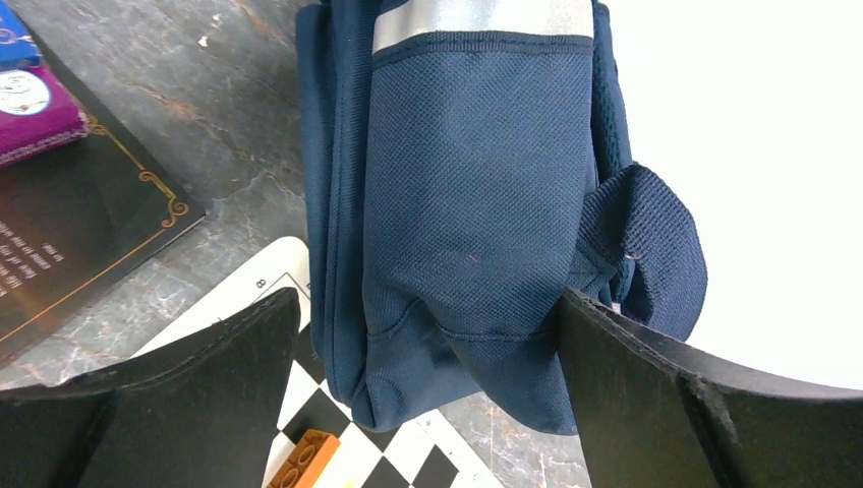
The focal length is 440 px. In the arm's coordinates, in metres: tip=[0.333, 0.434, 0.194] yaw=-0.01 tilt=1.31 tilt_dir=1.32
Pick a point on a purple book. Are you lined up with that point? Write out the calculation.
Purple book: pixel (43, 119)
Going straight down, the gripper lands at: (424, 294)
Error right in the image ≈ -0.117 m
Error up in the image ≈ 0.090 m
Image right, in the arm's axes = (cos(yaw), sin(yaw)) = (cos(-0.01), sin(-0.01)) = (1.000, -0.010)
Image up, in the arm's axes = (-sin(yaw), cos(yaw)) = (0.010, 1.000)
Move = error right * image right + error up * image up = -0.117 * (1.000, -0.010) + 0.090 * (0.010, 1.000) = (-0.116, 0.091) m
Goal = tip + move = (0.333, 0.434) + (-0.116, 0.091) = (0.217, 0.525) m
Distance to move = sqrt((-0.116)^2 + 0.091^2) = 0.147 m
Lined up (within 0.02 m)? 0.147 >= 0.02, so no
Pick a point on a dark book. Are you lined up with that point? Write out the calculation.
Dark book: pixel (97, 208)
Going straight down, the gripper lands at: (424, 294)
Error right in the image ≈ -0.088 m
Error up in the image ≈ 0.060 m
Image right, in the arm's axes = (cos(yaw), sin(yaw)) = (cos(-0.01), sin(-0.01)) = (1.000, -0.010)
Image up, in the arm's axes = (-sin(yaw), cos(yaw)) = (0.010, 1.000)
Move = error right * image right + error up * image up = -0.088 * (1.000, -0.010) + 0.060 * (0.010, 1.000) = (-0.087, 0.061) m
Goal = tip + move = (0.333, 0.434) + (-0.087, 0.061) = (0.246, 0.495) m
Distance to move = sqrt((-0.087)^2 + 0.061^2) = 0.106 m
Lined up (within 0.02 m)? 0.106 >= 0.02, so no
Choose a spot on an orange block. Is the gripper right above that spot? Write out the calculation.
Orange block: pixel (309, 451)
Going straight down, the gripper lands at: (424, 294)
Error right in the image ≈ 0.048 m, ignoring height (the point only appears left of the landing spot because of the viewpoint)
Error up in the image ≈ -0.067 m
Image right, in the arm's axes = (cos(yaw), sin(yaw)) = (cos(-0.01), sin(-0.01)) = (1.000, -0.010)
Image up, in the arm's axes = (-sin(yaw), cos(yaw)) = (0.010, 1.000)
Move = error right * image right + error up * image up = 0.048 * (1.000, -0.010) + (-0.067) * (0.010, 1.000) = (0.047, -0.067) m
Goal = tip + move = (0.333, 0.434) + (0.047, -0.067) = (0.380, 0.367) m
Distance to move = sqrt(0.047^2 + (-0.067)^2) = 0.082 m
Lined up (within 0.02 m)? 0.082 >= 0.02, so no
